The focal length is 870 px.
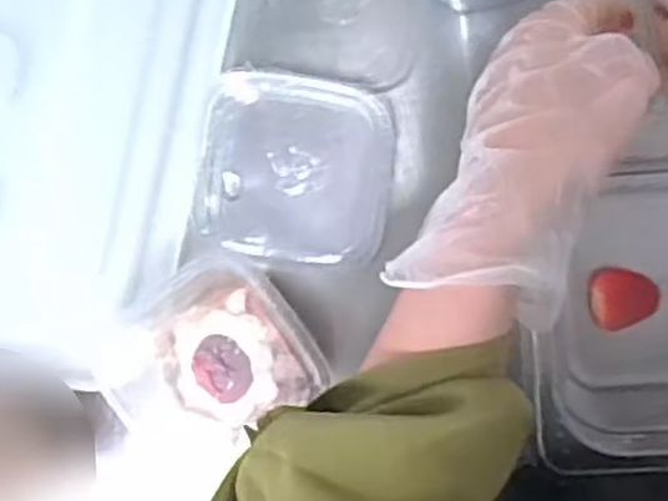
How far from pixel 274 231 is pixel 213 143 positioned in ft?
0.191

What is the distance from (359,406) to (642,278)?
9.38 inches

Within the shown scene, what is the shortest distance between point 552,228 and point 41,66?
10.68 inches

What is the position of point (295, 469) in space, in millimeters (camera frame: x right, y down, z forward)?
(-12, 70, 278)

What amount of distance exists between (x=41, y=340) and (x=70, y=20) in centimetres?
16.4

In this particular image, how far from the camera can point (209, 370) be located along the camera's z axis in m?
0.427

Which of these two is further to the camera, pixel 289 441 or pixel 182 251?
pixel 182 251

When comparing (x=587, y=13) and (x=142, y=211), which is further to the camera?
(x=142, y=211)

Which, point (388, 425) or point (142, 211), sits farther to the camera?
point (142, 211)

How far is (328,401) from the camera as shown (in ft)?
0.976

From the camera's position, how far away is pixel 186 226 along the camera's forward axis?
48.9 cm

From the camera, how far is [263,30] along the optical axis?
19.57 inches

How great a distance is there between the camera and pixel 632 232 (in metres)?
0.468

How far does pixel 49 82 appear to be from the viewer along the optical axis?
0.446m

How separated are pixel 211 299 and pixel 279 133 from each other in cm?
9.9

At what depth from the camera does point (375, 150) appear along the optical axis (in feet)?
1.591

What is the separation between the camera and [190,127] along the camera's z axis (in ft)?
1.599

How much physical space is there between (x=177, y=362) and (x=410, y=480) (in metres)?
0.223

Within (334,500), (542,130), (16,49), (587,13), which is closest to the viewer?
(334,500)

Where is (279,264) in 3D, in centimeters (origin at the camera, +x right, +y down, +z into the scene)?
(-3.0, 0.9, 50.5)

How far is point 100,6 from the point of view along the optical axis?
17.95 inches

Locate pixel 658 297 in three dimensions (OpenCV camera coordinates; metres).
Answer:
(0.181, 0.026, 0.466)

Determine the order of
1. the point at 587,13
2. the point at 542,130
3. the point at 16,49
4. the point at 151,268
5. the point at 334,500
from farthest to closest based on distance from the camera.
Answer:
the point at 151,268
the point at 16,49
the point at 587,13
the point at 542,130
the point at 334,500
